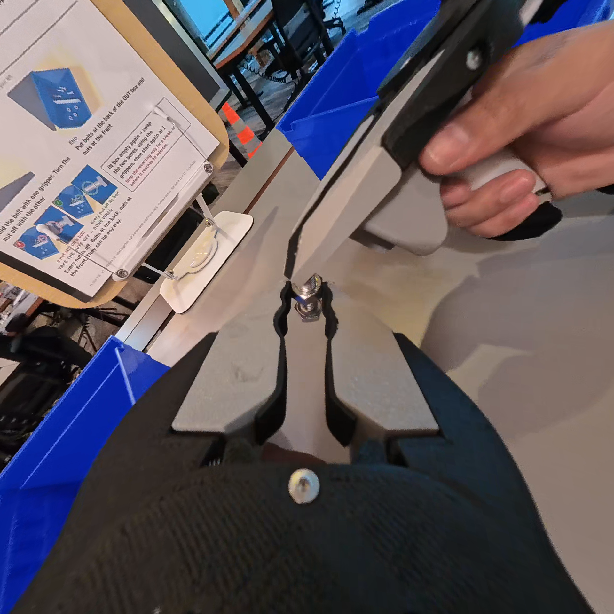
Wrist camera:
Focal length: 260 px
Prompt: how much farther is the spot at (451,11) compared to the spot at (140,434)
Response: 4.0 cm

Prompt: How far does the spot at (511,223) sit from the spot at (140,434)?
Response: 19.3 cm

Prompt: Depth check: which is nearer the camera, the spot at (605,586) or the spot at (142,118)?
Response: the spot at (605,586)

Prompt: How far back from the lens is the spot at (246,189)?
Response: 57.3 cm

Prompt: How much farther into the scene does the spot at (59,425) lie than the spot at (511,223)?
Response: 16.0 cm

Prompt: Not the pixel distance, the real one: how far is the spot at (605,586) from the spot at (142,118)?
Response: 55.4 cm

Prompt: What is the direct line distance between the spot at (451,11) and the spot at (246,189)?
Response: 52.8 cm

